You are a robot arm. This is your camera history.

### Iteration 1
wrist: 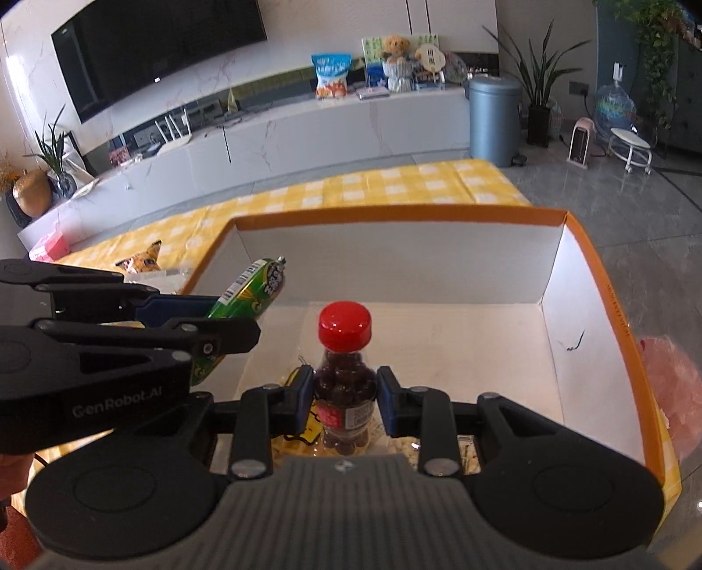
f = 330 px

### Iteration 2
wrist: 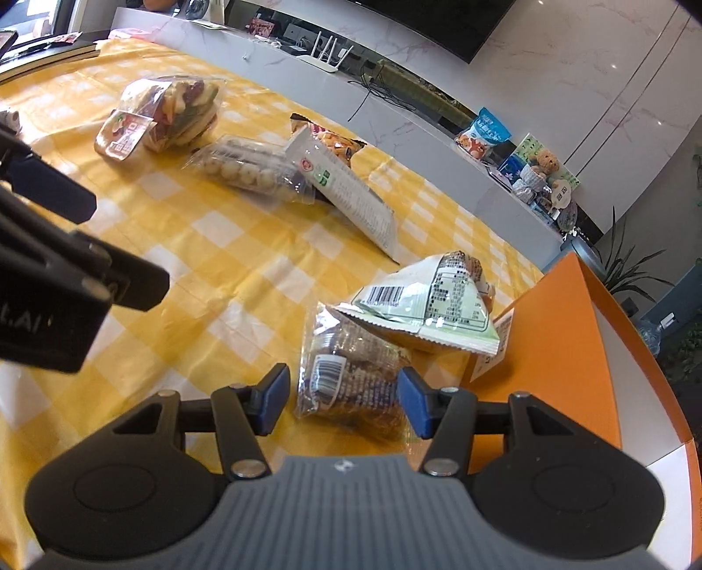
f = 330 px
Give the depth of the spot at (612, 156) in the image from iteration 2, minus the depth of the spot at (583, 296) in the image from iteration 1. 0.970 metres.
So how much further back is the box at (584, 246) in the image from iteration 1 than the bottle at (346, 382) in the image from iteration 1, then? 0.066 metres.
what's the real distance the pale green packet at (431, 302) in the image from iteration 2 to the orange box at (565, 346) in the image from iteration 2 0.080 metres.
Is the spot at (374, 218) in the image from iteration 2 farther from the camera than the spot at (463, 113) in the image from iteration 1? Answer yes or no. No.
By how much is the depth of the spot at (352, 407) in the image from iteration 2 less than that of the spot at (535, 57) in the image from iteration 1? 1.031 metres.
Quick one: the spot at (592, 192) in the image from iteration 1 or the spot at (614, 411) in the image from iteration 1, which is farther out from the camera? The spot at (592, 192) in the image from iteration 1.
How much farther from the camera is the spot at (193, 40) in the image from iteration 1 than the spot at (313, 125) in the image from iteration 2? 0.771 metres.
